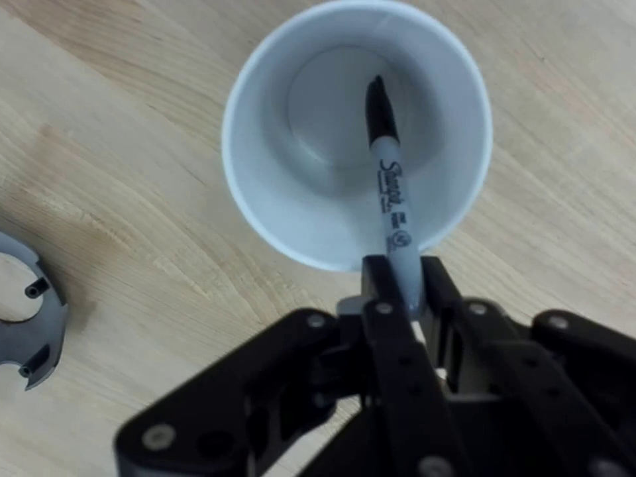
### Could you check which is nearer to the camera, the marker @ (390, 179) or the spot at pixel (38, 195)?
The marker @ (390, 179)

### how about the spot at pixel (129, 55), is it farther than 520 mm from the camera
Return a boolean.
False

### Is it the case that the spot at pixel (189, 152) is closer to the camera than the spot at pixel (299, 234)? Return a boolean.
False

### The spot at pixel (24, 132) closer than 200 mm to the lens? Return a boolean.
False

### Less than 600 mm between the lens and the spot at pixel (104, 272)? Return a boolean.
True

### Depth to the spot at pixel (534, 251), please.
280 mm

